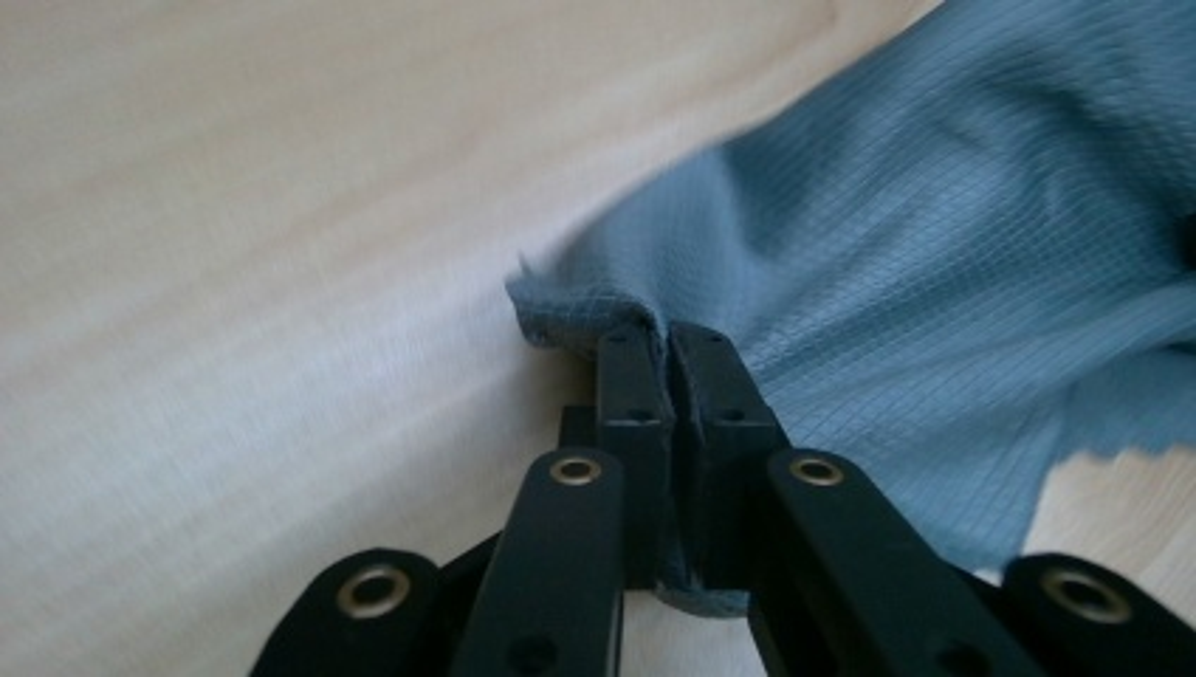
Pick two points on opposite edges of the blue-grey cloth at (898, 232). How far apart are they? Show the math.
Physical span: about 11.8 cm
Edge pixels: (814, 92), (1043, 471)
Span in pixels = sqrt((1043 - 814)^2 + (471 - 92)^2) = 443 px
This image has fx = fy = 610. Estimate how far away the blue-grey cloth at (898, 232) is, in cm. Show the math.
Distance = focal length * physical span / span in pixels = 610 * 11.8 / 443 = 16.2 cm
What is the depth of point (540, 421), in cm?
14.2
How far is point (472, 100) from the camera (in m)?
0.179
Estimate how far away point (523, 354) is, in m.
0.146
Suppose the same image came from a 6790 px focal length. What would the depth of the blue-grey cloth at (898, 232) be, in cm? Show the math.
Distance = focal length * physical span / span in pixels = 6790 * 11.8 / 443 = 180.9 cm
